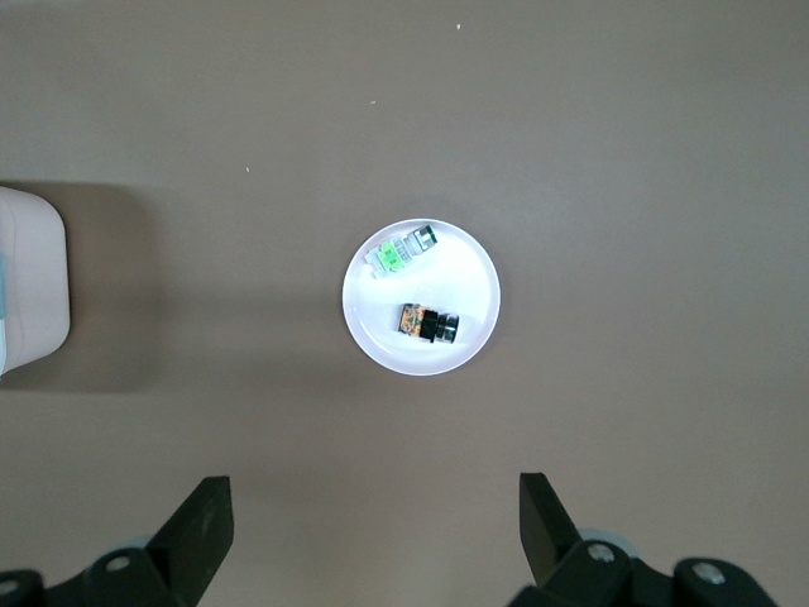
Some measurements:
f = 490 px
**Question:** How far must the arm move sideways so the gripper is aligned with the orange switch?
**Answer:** My estimate is 38 mm to the right.

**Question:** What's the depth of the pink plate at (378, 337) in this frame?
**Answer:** Depth: 586 mm.

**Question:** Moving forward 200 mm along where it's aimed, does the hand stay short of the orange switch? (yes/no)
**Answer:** Yes

